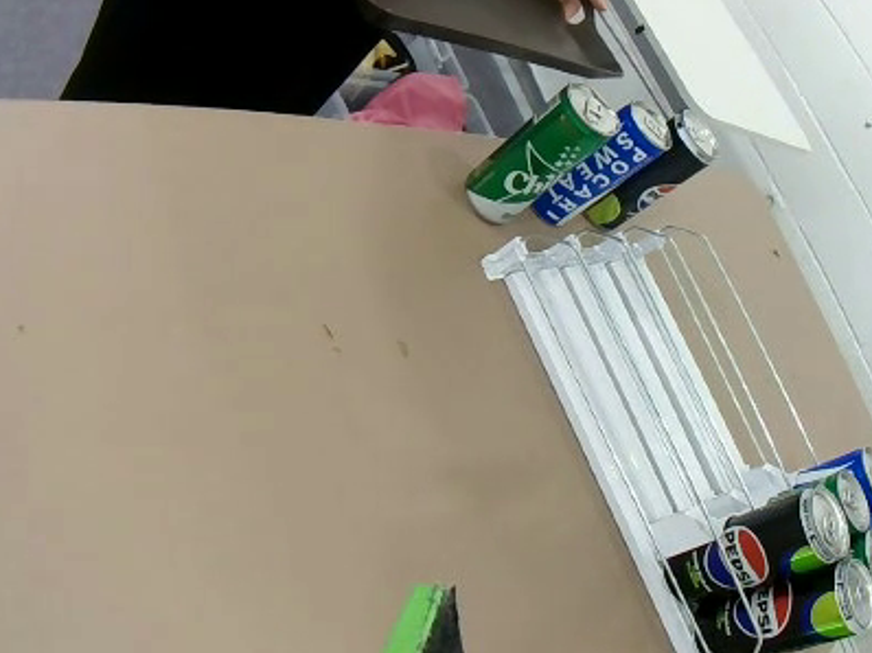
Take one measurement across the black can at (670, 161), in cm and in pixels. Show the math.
Real size ≈ 14.0 cm
Endpoints: (607, 229), (707, 124)
Apparent size = √((707 - 607)² + (229 - 124)²) = 145 px
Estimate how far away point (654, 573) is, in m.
0.589
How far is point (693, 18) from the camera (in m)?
1.430
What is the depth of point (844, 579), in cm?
51.7
